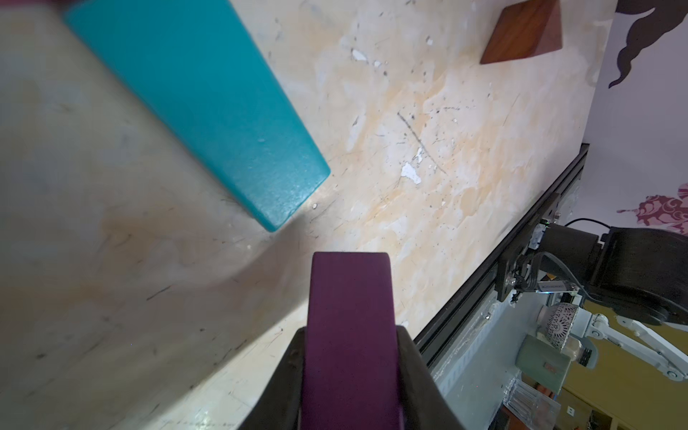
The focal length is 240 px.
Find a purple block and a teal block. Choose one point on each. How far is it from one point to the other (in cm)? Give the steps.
Purple block: pixel (349, 393), depth ≈ 6.9 cm
Teal block: pixel (180, 49), depth ≈ 5.3 cm
Gap across the image ≈ 9.1 cm
Depth gap = 6.9 - 5.3 = 1.6 cm
Straight-line distance = √(gap across the image² + depth gap²) = √(9.1² + 1.6²) = 9.2 cm
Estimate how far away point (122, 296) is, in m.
0.069
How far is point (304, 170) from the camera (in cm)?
7.9
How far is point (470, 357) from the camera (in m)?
0.301
